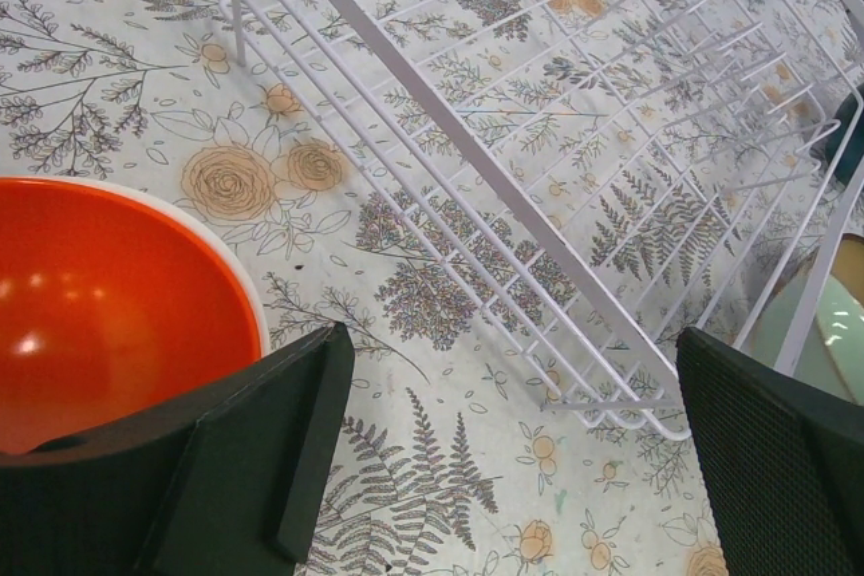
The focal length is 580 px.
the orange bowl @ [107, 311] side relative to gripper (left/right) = left
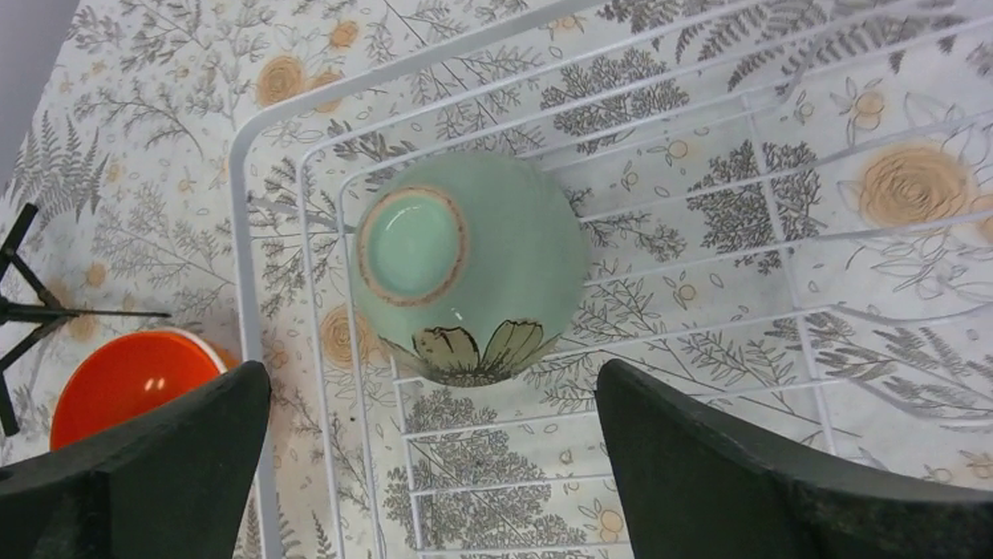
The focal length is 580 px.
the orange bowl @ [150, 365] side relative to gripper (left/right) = left
